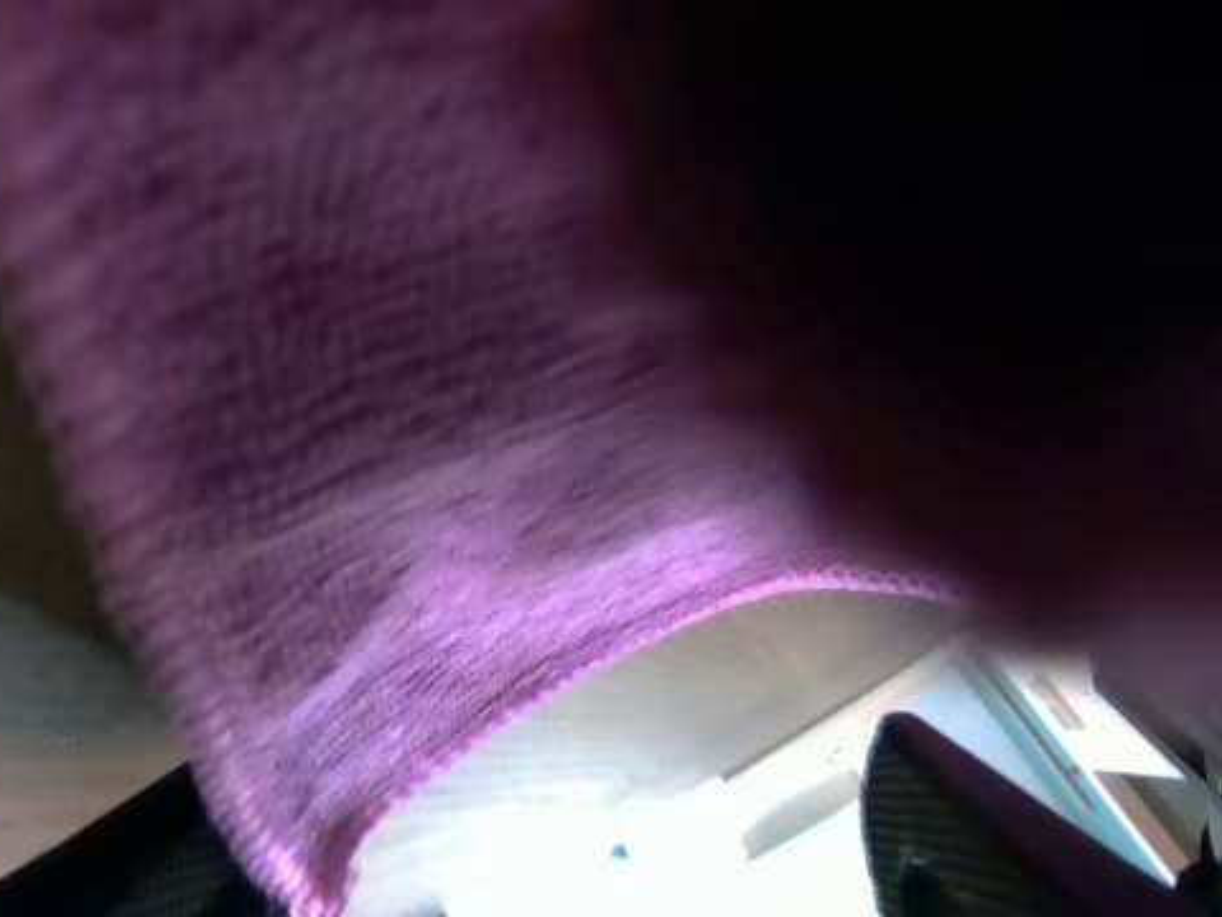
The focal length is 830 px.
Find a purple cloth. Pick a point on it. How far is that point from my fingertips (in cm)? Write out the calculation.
Where the fingertips would meet: at (570, 752), depth ≈ 9.5 cm
Purple cloth: at (423, 492), depth ≈ 7.6 cm
Ahead = object depth − fingertip depth = 7.6 − 9.5 = -1.9 cm
Right of the fingertips ≈ -1.3 cm
Down from the fingertips ≈ -3.1 cm
Distance = √(ahead² + right² + down²) = √((-1.9)² + (-1.3)² + (-3.1)²) = 3.9 cm
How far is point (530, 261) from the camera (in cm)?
6.8
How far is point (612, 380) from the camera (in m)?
0.08
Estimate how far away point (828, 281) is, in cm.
8.4
